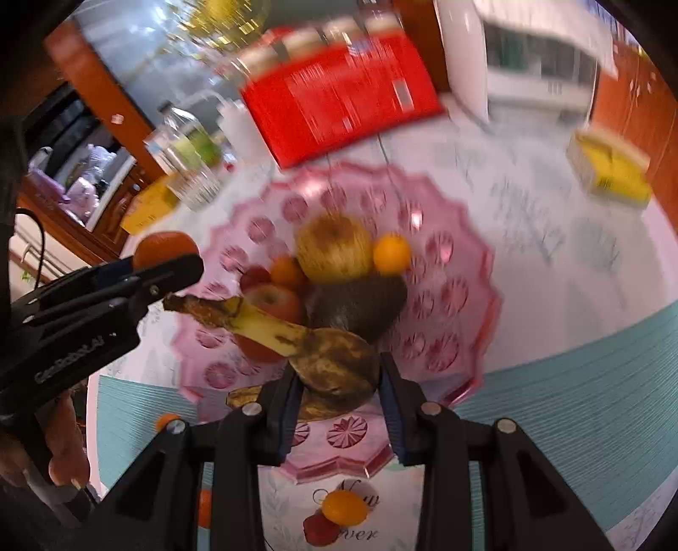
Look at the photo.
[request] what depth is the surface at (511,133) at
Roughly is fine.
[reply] About 29 cm from the camera.
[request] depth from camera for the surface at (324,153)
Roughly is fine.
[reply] 36 cm, roughly.
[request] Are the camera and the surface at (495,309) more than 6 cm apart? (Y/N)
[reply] Y
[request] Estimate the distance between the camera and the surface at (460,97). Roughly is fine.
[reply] Somewhere near 32 cm.
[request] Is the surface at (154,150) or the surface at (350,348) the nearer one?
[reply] It looks like the surface at (350,348) is nearer.
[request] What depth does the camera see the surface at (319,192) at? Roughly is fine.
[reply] 26 cm.
